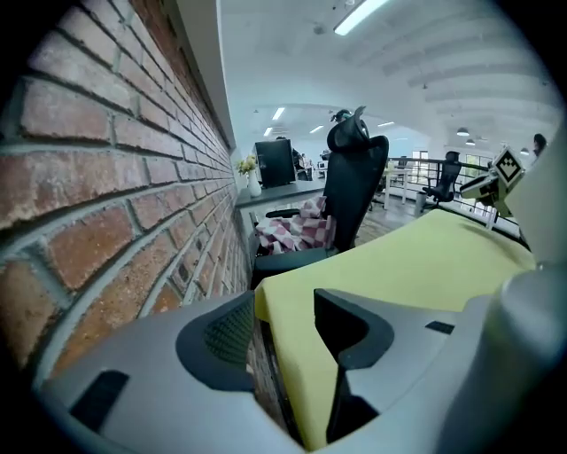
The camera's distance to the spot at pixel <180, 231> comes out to 22 centimetres.
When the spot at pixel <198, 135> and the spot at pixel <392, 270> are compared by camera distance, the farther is the spot at pixel <198, 135>.
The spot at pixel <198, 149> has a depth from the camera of 40 centimetres.
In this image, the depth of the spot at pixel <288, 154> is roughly 128 centimetres.
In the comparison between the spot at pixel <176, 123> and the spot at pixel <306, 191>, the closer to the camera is the spot at pixel <176, 123>.
